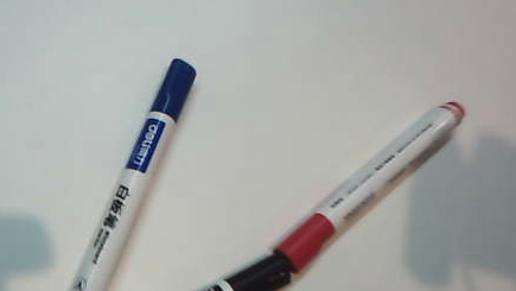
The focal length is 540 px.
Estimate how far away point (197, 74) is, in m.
0.291
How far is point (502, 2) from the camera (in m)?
0.354
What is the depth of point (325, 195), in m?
0.292
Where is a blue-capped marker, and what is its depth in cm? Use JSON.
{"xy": [100, 260], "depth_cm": 24.6}
